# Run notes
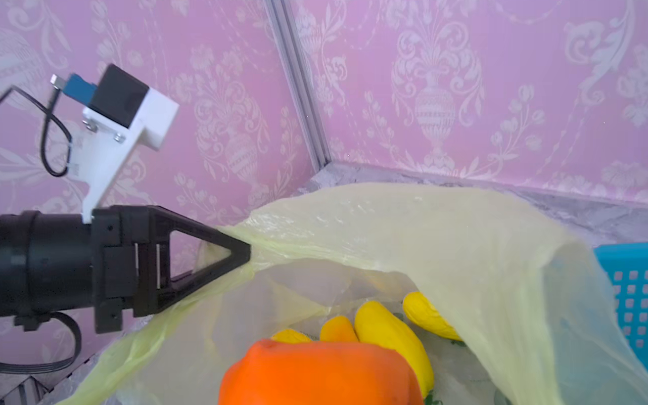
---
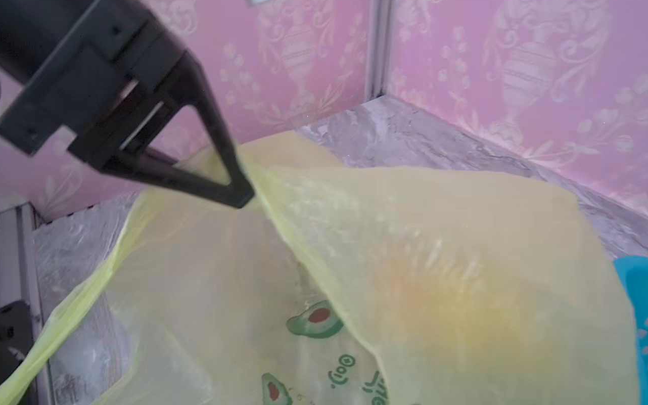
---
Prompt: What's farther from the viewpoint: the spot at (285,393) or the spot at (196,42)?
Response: the spot at (196,42)

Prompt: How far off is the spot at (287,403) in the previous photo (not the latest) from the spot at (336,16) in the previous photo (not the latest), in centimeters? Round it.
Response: about 72 cm

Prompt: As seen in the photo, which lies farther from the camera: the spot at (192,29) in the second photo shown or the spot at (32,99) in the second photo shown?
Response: the spot at (192,29) in the second photo shown

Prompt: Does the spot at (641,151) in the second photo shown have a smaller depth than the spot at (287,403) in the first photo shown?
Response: nope

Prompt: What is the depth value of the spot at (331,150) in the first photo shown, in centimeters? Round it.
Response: about 90 cm

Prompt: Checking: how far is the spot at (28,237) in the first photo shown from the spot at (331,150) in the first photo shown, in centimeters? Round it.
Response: about 75 cm

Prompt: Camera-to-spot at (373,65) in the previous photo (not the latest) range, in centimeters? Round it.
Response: about 69 cm

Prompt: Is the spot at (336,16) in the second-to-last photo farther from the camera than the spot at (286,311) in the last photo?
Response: yep

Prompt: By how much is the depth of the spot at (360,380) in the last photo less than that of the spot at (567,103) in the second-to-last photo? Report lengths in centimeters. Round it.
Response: 19 cm

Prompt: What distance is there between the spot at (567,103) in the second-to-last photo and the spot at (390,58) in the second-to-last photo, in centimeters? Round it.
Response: about 29 cm

